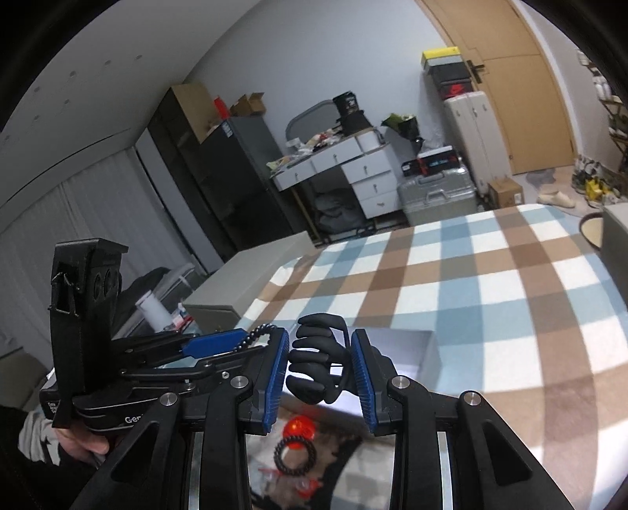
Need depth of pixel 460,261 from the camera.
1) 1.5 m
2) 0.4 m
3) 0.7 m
2
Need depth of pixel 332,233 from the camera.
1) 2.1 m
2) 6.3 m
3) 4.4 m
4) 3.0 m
1
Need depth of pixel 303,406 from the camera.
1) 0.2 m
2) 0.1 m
1
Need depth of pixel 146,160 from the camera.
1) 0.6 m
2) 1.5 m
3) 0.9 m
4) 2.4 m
4
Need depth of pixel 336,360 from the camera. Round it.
0.1 m
